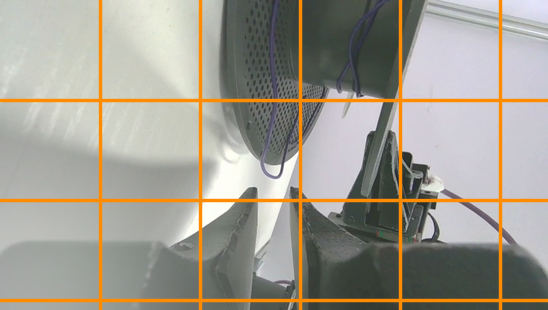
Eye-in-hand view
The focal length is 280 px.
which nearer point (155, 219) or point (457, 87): point (155, 219)
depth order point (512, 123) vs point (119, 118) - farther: point (512, 123)
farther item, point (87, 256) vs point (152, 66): point (152, 66)
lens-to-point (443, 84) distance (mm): 724
